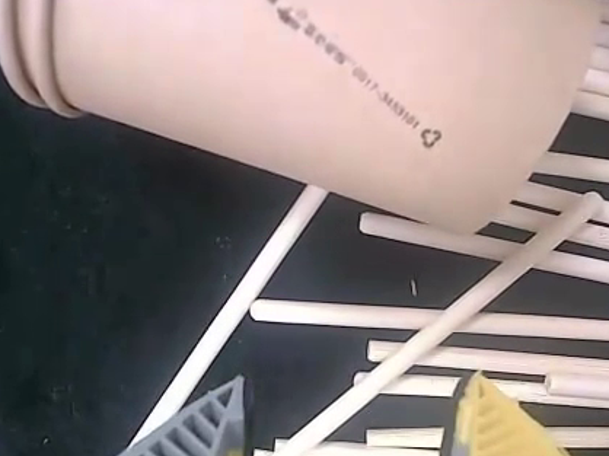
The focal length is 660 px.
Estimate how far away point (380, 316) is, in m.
0.173
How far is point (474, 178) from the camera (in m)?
0.122
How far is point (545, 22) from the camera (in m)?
0.112
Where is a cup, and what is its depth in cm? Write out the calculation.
Location: (405, 86)
Endpoints: (21, 95), (573, 95)
Apparent size = 573 − 21 = 552 px
True size ≈ 10.0 cm
Depth = focal length × true size ÷ apparent size = 660 × 10.0 ÷ 552 = 12.0 cm
